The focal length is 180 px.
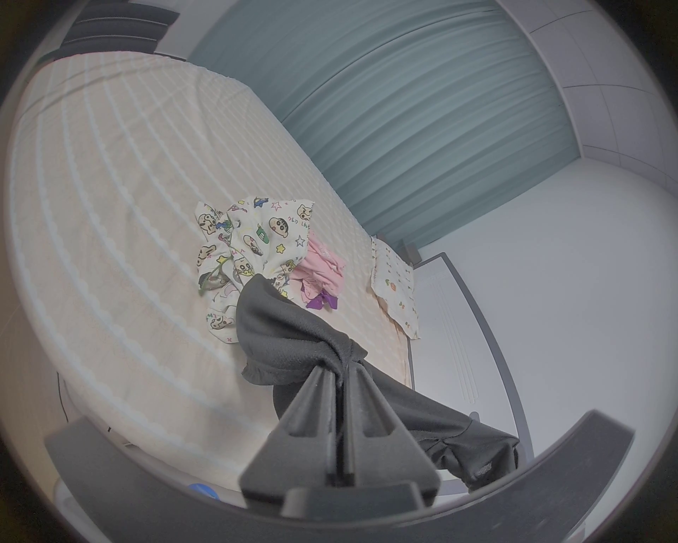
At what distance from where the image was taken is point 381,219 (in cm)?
165.2

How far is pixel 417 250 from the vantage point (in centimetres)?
164.1

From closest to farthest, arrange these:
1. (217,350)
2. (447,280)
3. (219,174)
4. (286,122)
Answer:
(217,350)
(219,174)
(447,280)
(286,122)

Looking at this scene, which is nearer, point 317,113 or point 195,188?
point 195,188

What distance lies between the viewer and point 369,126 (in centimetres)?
122.0

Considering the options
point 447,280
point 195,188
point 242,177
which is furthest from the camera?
point 447,280

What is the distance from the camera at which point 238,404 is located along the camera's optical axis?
0.24 m

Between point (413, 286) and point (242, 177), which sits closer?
point (242, 177)

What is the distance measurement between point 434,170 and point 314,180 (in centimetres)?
104.6

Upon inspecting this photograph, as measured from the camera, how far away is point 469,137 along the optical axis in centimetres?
108.9

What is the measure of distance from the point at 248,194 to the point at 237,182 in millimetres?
50

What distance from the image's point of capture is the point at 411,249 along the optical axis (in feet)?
5.41

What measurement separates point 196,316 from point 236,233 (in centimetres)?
17.4

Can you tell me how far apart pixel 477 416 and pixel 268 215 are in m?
0.96

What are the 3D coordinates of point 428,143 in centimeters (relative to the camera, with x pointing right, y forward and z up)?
(73.2, 120.4, 103.4)

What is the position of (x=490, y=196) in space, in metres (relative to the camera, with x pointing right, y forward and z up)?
(1.395, 1.305, 0.686)

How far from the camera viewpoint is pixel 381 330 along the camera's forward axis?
2.633ft

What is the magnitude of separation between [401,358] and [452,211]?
4.556 feet

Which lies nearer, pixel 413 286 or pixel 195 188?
pixel 195 188

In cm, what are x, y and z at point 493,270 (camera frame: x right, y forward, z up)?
(97.3, 93.9, 0.5)

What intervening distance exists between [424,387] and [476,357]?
0.885 ft

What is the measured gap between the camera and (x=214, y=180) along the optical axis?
396 mm

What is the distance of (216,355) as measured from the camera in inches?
9.92
